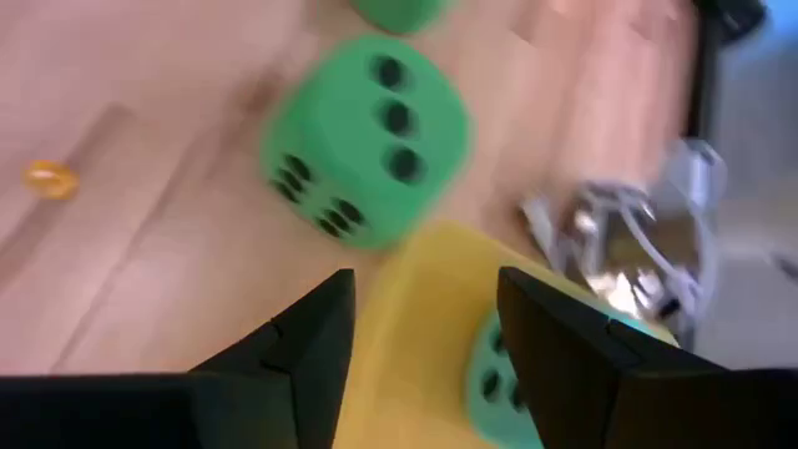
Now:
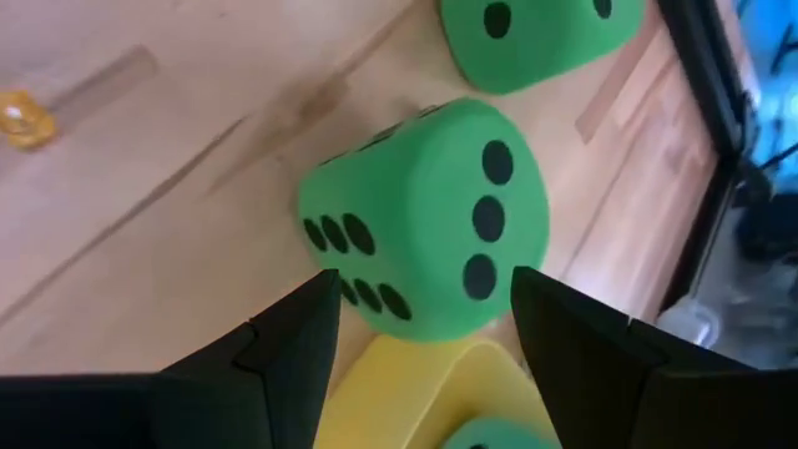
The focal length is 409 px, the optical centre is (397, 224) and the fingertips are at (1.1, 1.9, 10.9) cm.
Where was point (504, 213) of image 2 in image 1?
[414, 113]
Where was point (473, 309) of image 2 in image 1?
[414, 194]
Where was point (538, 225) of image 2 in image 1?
[453, 114]
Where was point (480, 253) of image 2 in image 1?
[402, 149]
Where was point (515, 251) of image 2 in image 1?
[437, 142]
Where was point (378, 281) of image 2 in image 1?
[333, 200]
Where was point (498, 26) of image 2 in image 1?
out of view
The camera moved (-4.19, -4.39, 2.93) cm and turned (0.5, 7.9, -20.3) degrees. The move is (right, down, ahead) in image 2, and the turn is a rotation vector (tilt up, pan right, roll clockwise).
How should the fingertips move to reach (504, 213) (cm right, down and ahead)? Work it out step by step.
In image 1: (414, 113)
Lens distortion: small
Without the rotation = (414, 113) rotated by (-0.5, -7.9, 20.3) degrees = (395, 120)
Shift in x = 395 - 504 = -109 px
Pixels from centre = 395 - 397 = -2 px
Depth = (focal length · move right - pixels from centre · move ahead) / shift = (409 · (-4.19) - (-2) · 2.93) / (-109) = (-1713.71 - (-5.86)) / (-109) = -1707.85 / (-109) = 15.7 cm
Right of the camera = (x - centre x) · depth / focal length = (504 - 397) · 15.7 / 409 = 4.1 cm
Down from the camera = (y - centre y) · depth / focal length = (213 - 224) · 15.7 / 409 = -0.4 cm
From the fingertips = (right, down, depth) - fingertips = (4.1, -0.4, 15.7) - (1.1, 1.9, 10.9) = (3.0, -2.3, 4.8) cm
Is that point where the fingertips would close? no
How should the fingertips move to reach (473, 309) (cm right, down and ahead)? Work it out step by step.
In image 1: (414, 194)
Lens distortion: small
Without the rotation = (414, 194) rotated by (-0.5, -7.9, 20.3) degrees = (367, 195)
Shift in y = 195 - 309 = -114 px
Pixels from centre = 195 - 224 = -29 px
Depth = (focal length · move down - pixels from centre · move ahead) / shift = (409 · (-4.39) - (-29) · 2.93) / (-114) = (-1795.51 - (-84.97)) / (-114) = -1710.54 / (-114) = 15.0 cm
Right of the camera = (x - centre x) · depth / focal length = (473 - 397) · 15.0 / 409 = 2.8 cm
Down from the camera = (y - centre y) · depth / focal length = (309 - 224) · 15.0 / 409 = 3.1 cm
From the fingertips = (right, down, depth) - fingertips = (2.8, 3.1, 15.0) - (1.1, 1.9, 10.9) = (1.7, 1.2, 4.1) cm
Is that point where the fingertips would close? no
